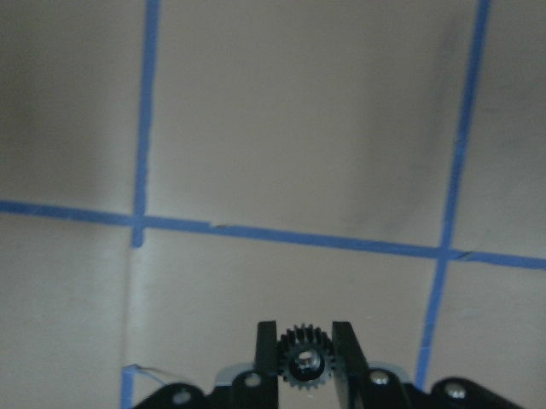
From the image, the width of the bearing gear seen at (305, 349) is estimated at 0.018 meters.
